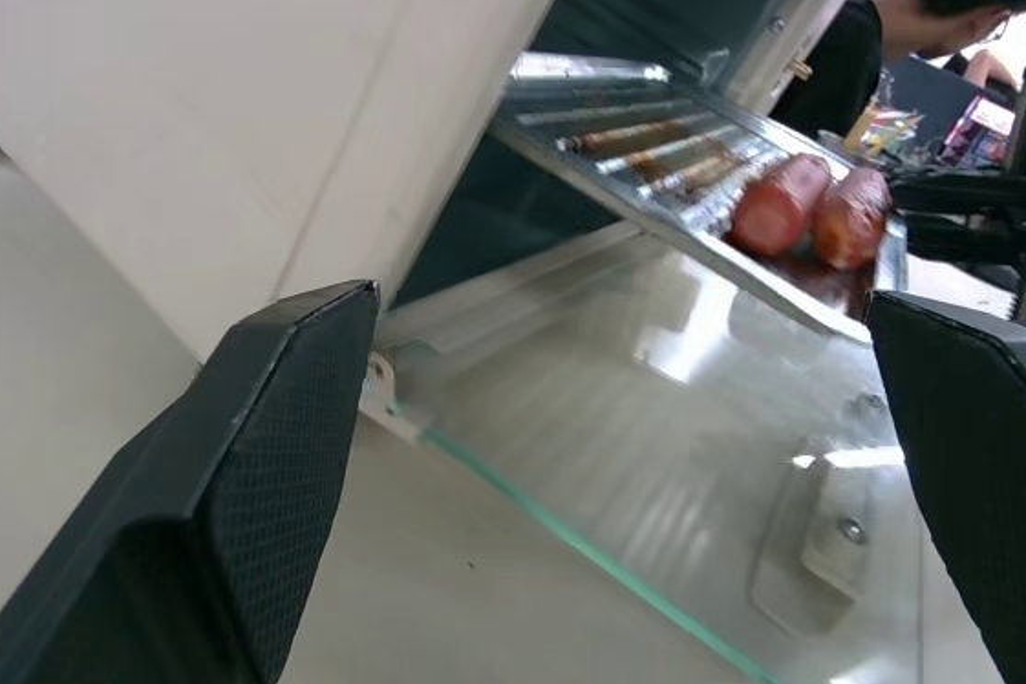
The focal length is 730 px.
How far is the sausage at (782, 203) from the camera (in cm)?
23.3
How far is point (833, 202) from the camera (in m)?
0.240
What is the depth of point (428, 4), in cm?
14.6
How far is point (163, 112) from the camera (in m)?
0.179
